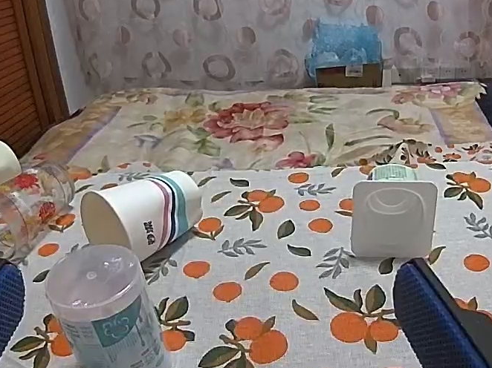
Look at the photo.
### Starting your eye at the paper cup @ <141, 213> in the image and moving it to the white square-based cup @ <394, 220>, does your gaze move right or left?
right

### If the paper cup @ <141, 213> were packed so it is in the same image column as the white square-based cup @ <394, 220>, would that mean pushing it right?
yes

